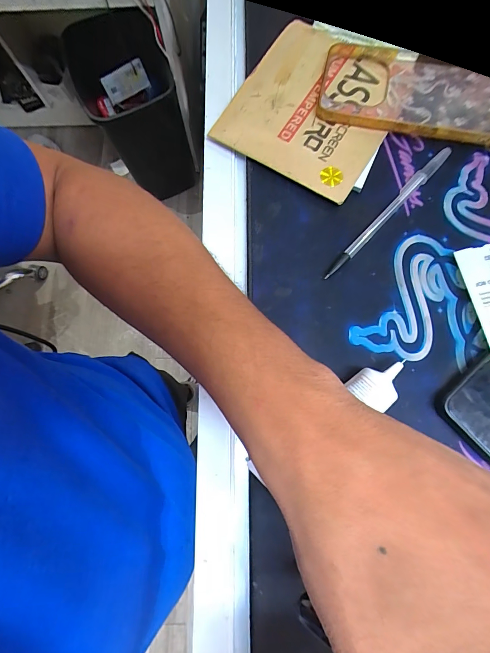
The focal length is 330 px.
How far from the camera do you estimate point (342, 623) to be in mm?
111

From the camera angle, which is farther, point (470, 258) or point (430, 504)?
point (470, 258)

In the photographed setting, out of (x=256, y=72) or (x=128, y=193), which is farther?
(x=256, y=72)

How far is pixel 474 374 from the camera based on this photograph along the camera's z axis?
0.805ft

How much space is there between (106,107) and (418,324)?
120.0 centimetres

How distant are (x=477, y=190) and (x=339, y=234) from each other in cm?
12.9

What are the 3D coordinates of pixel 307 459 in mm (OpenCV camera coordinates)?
(24, 51, 128)

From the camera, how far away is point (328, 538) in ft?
0.385

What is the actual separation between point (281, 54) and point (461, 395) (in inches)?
13.77

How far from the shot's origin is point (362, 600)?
10.9 cm

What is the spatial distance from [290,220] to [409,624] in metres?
0.262

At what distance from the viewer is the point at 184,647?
1.117m

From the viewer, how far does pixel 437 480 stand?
0.398 ft

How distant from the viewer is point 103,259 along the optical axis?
0.200 meters

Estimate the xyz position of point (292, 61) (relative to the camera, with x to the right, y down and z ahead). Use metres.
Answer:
(0.045, -0.252, 0.317)

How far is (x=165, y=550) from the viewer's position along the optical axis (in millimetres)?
261

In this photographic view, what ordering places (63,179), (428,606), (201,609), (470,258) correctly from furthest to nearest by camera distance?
(470,258)
(201,609)
(63,179)
(428,606)

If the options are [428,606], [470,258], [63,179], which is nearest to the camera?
[428,606]

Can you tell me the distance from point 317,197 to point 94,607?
0.329 meters

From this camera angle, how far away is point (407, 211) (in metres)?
0.286

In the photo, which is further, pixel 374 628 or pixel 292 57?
pixel 292 57

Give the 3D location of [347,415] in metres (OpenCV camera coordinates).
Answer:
(0.043, 0.038, 0.140)
